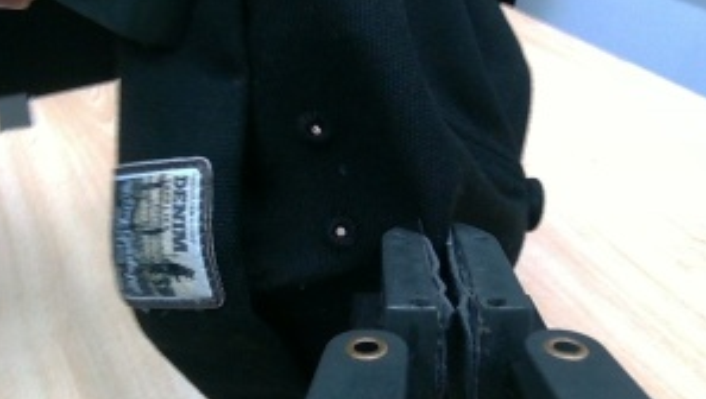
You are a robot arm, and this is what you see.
Quick check: how far is the small grey label at pixel (165, 233) from pixel (15, 110) (inches)? A rough figure will do. Just the number.
15
Depth estimate for the small grey label at pixel (165, 233), please. I need it in inches. A rough figure will do. Just the number.
4
Tell me the distance from the viewpoint to pixel (697, 207). I need it in inches. A rough figure will do. Just the number.
13
